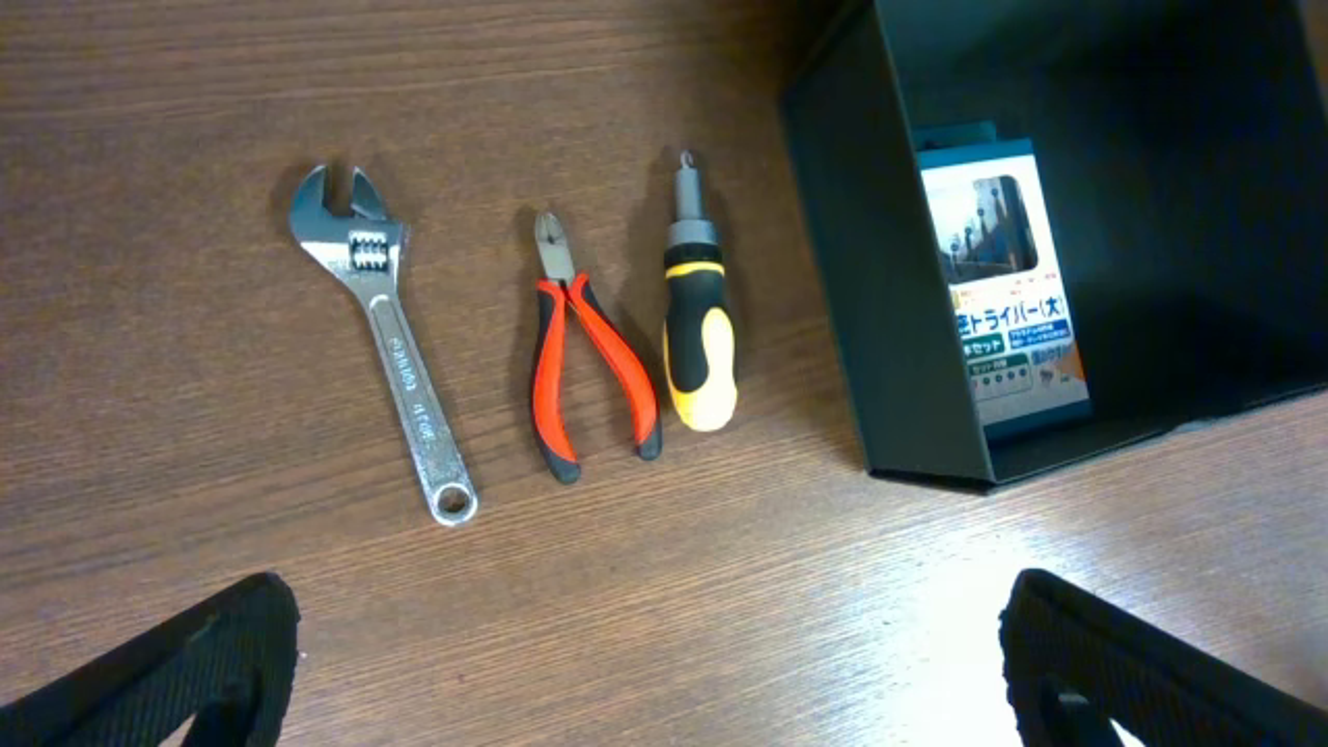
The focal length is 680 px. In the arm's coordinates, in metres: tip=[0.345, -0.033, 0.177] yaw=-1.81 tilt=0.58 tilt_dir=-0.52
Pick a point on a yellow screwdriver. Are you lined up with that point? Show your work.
Yellow screwdriver: at (698, 324)
Where the gripper would land: (579, 500)
Error right in the picture ≈ 0.043 m
Error up in the picture ≈ 0.071 m
Picture right, in the arm's axes = (cos(yaw), sin(yaw)) = (cos(-1.81), sin(-1.81)) = (-0.237, -0.972)
Picture up, in the arm's axes = (-sin(yaw), cos(yaw)) = (0.972, -0.237)
Move = error right · picture right + error up · picture up = 0.043 · (-0.237, -0.972) + 0.071 · (0.972, -0.237) = (0.059, -0.059) m
Target = tip + move = (0.345, -0.033) + (0.059, -0.059) = (0.404, -0.092) m
Distance to move = √(0.059² + (-0.059)²) = 0.083 m
Lined up (within 0.02 m)? 0.083 ≥ 0.02, so no
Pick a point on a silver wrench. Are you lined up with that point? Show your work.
Silver wrench: at (353, 241)
Where the gripper would land: (579, 500)
Error right in the picture ≈ -0.090 m
Error up in the picture ≈ 0.100 m
Picture right, in the arm's axes = (cos(yaw), sin(yaw)) = (cos(-1.81), sin(-1.81)) = (-0.237, -0.972)
Picture up, in the arm's axes = (-sin(yaw), cos(yaw)) = (0.972, -0.237)
Move = error right · picture right + error up · picture up = -0.090 · (-0.237, -0.972) + 0.100 · (0.972, -0.237) = (0.119, 0.064) m
Target = tip + move = (0.345, -0.033) + (0.119, 0.064) = (0.464, 0.031) m
Distance to move = √(0.119² + 0.064²) = 0.135 m
Lined up (within 0.02 m)? 0.135 ≥ 0.02, so no
